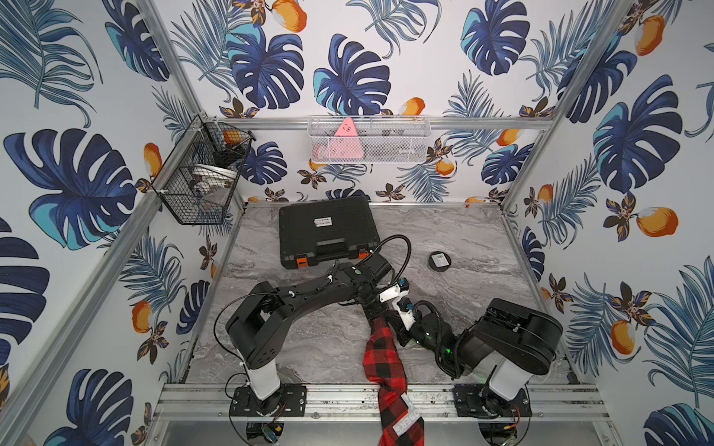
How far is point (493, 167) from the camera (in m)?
1.126
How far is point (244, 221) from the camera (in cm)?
118.4
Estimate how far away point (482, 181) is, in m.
1.188
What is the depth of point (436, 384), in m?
0.795
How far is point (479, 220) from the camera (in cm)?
119.7
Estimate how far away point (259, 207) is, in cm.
124.2
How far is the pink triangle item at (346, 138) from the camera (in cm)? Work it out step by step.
Edges: (346, 118), (346, 158)
Actual size ≈ 13.1 cm
Size in pixels = 158 - 118 = 40 px
Focal length ≈ 280 px
Depth = focal length * actual size / size in pixels = 280 * 13.1 / 40 = 91.7 cm
